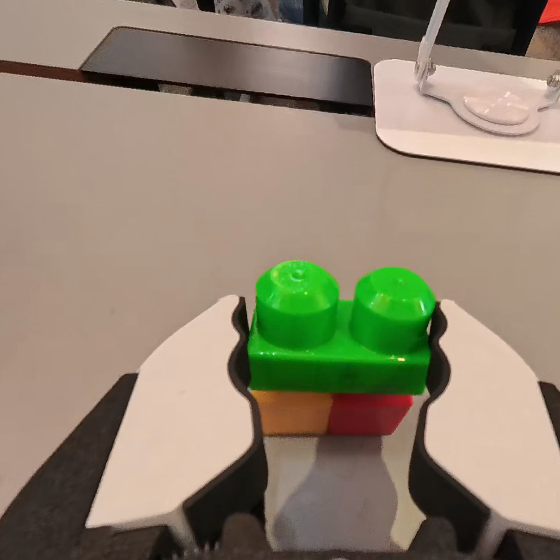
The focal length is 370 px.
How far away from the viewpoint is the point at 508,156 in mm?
301

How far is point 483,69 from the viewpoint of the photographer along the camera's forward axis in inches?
16.21

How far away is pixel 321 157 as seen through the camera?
0.304 meters

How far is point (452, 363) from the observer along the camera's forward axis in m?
0.087

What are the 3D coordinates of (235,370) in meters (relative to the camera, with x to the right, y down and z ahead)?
(-0.010, 0.023, 0.094)

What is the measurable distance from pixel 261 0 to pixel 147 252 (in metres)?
1.587

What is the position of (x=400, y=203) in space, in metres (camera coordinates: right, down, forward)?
(0.090, -0.054, 0.270)

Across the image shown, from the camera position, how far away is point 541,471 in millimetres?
57

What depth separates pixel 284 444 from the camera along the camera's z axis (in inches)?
6.44

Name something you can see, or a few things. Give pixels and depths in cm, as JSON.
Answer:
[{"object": "black panel", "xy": [226, 64], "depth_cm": 39.7}, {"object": "red block", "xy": [369, 413], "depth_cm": 14.2}, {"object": "green block", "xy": [338, 356], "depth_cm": 11.7}, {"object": "orange block", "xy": [294, 412], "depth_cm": 14.6}, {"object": "grey table", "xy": [92, 219], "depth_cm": 26.0}]

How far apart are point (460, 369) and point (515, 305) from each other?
6.27 inches

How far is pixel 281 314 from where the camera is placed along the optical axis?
0.370 feet

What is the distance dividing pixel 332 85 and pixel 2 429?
36.2 cm

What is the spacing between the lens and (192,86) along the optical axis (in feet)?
1.218
